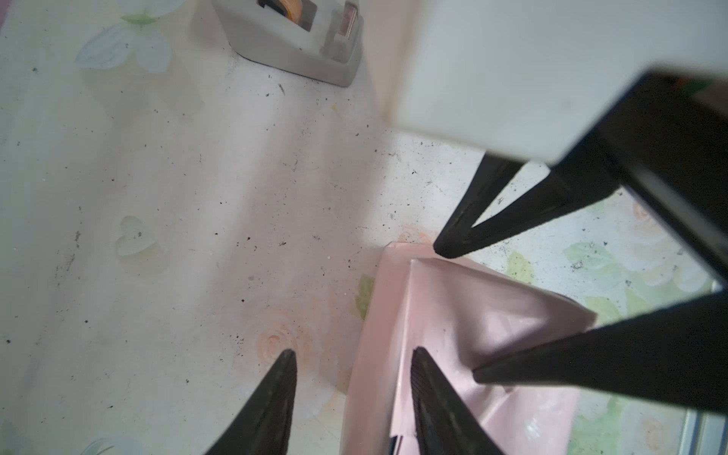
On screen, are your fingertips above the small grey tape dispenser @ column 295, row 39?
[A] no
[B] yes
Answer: [A] no
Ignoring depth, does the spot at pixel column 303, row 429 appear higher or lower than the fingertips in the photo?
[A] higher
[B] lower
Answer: [B] lower
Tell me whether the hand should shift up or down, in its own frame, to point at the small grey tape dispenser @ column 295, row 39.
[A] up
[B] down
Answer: [A] up
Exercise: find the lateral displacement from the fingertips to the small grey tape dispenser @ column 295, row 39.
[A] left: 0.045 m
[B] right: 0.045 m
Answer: [A] left: 0.045 m
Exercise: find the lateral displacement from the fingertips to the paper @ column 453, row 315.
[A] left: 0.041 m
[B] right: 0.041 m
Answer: [B] right: 0.041 m
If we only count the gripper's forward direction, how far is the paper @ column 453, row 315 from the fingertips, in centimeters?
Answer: 1.5 cm
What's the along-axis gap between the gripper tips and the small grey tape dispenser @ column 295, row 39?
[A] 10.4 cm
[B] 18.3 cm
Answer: [B] 18.3 cm
